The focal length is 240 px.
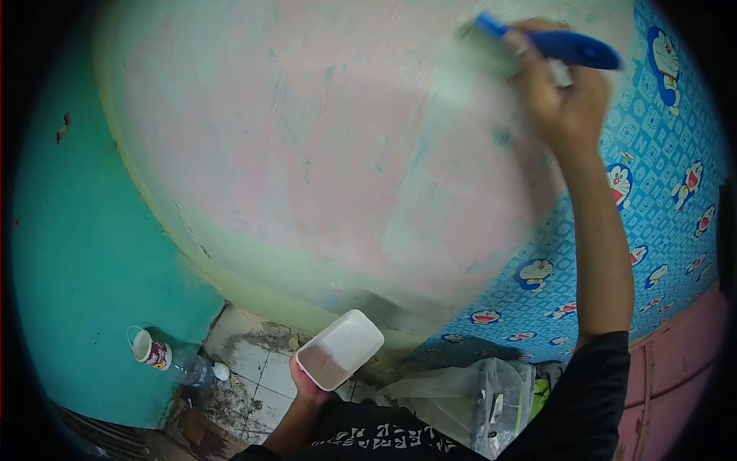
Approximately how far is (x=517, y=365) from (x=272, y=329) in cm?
145.3

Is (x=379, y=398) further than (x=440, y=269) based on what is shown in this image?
Yes

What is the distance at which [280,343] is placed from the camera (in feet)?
4.59

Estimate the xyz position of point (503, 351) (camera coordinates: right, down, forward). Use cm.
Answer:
(56.4, 49.2, 83.5)

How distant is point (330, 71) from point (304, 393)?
572 millimetres

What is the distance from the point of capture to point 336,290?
0.72m

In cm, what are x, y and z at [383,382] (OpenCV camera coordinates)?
(5.7, 89.8, 128.6)

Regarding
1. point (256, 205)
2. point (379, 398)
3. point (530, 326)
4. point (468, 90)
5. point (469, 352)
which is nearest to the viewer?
point (468, 90)

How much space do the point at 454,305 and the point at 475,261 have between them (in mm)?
222

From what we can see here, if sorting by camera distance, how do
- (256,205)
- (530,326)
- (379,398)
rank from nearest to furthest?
1. (256,205)
2. (530,326)
3. (379,398)

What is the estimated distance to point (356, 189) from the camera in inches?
15.09

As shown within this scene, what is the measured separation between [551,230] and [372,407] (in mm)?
1464

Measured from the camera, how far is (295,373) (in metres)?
0.42

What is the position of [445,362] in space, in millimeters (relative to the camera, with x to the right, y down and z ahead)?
(418, 717, 1197)

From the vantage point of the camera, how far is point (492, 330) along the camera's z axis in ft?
2.25

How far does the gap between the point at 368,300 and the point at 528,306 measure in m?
0.48

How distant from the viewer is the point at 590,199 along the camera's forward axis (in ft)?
0.45

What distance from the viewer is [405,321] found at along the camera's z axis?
2.616 ft

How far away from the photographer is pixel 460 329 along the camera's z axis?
73.4cm

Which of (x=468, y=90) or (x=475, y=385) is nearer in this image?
(x=468, y=90)

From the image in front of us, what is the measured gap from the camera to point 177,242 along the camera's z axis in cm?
90.2

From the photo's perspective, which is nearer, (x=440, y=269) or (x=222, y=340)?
(x=440, y=269)

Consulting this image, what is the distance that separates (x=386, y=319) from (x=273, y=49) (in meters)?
0.83
